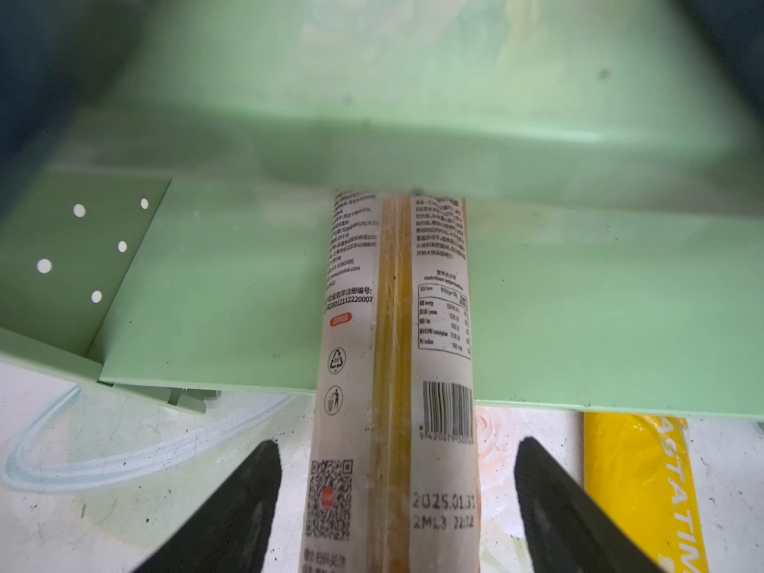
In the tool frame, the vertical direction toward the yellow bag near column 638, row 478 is down.
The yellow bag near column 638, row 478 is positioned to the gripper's right.
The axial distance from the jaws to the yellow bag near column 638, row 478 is 0.087 meters.
